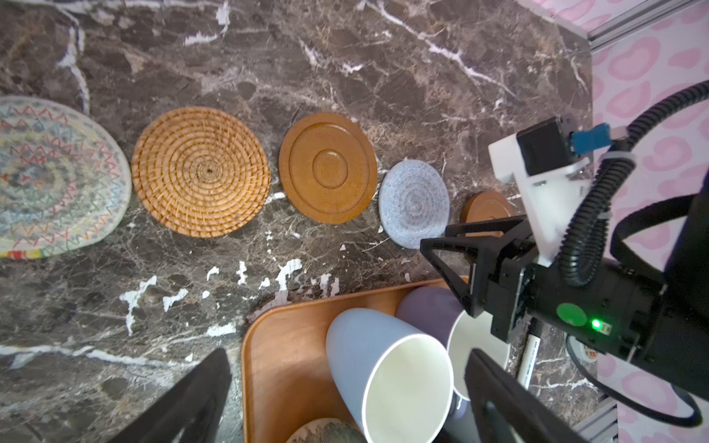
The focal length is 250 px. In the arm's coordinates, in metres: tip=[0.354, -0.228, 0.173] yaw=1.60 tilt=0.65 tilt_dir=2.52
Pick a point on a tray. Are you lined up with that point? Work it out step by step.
Tray: at (289, 390)
Where the gripper would land, going straight down: (271, 283)
Gap right in the picture ≈ 0.017 m
Gap up in the picture ≈ -0.101 m
Picture right, in the arm's axes = (cos(yaw), sin(yaw)) = (cos(1.60), sin(1.60)) = (-0.029, 1.000)
Picture up, in the arm's axes = (-sin(yaw), cos(yaw)) = (-1.000, -0.029)
Move = gap right · picture right + gap up · picture up = 0.017 · (-0.029, 1.000) + (-0.101) · (-1.000, -0.029) = (0.101, 0.020) m
New position = tip + move = (0.354, -0.228) + (0.101, 0.020) = (0.455, -0.208) m
Length of the move = √(0.101² + 0.020²) = 0.103 m
Lined up (within 0.02 m)? 0.103 ≥ 0.02, so no
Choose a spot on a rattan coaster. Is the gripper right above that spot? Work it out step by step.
Rattan coaster: at (200, 163)
Where the gripper would land, going straight down: (271, 283)
Gap right in the picture ≈ -0.061 m
Gap up in the picture ≈ 0.102 m
Picture right, in the arm's axes = (cos(yaw), sin(yaw)) = (cos(1.60), sin(1.60)) = (-0.029, 1.000)
Picture up, in the arm's axes = (-sin(yaw), cos(yaw)) = (-1.000, -0.029)
Move = gap right · picture right + gap up · picture up = -0.061 · (-0.029, 1.000) + 0.102 · (-1.000, -0.029) = (-0.100, -0.064) m
New position = tip + move = (0.354, -0.228) + (-0.100, -0.064) = (0.254, -0.292) m
Length of the move = √((-0.100)² + (-0.064)²) = 0.119 m
Lined up (within 0.02 m)? 0.119 ≥ 0.02, so no
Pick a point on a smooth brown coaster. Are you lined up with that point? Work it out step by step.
Smooth brown coaster: at (326, 159)
Where the gripper would land, going straight down: (271, 283)
Gap right in the picture ≈ 0.053 m
Gap up in the picture ≈ 0.117 m
Picture right, in the arm's axes = (cos(yaw), sin(yaw)) = (cos(1.60), sin(1.60)) = (-0.029, 1.000)
Picture up, in the arm's axes = (-sin(yaw), cos(yaw)) = (-1.000, -0.029)
Move = gap right · picture right + gap up · picture up = 0.053 · (-0.029, 1.000) + 0.117 · (-1.000, -0.029) = (-0.119, 0.050) m
New position = tip + move = (0.354, -0.228) + (-0.119, 0.050) = (0.235, -0.178) m
Length of the move = √((-0.119)² + 0.050²) = 0.129 m
Lined up (within 0.02 m)? 0.129 ≥ 0.02, so no
